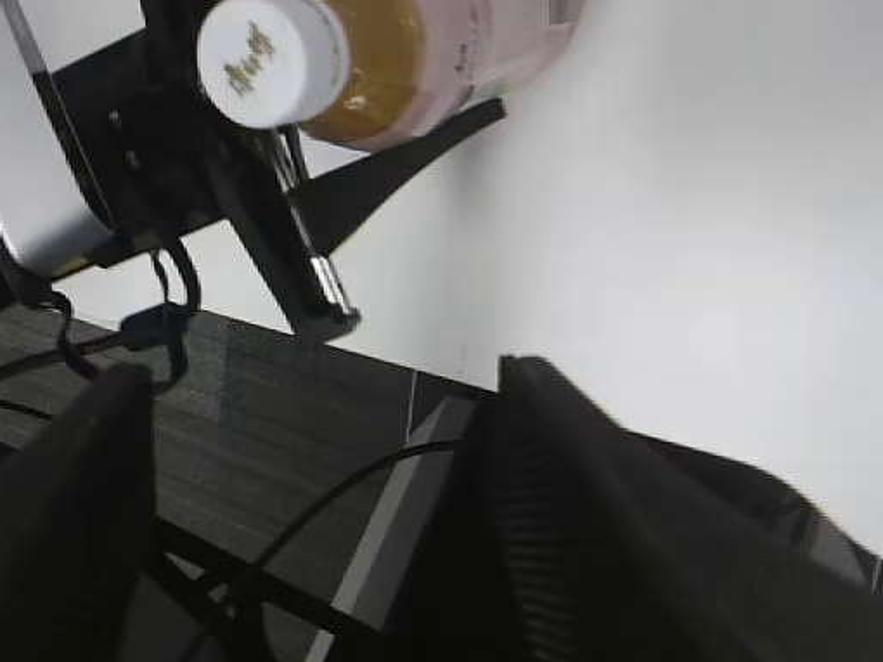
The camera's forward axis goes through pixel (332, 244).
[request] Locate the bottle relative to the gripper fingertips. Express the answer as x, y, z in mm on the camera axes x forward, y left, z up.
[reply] (84, -14, 78)
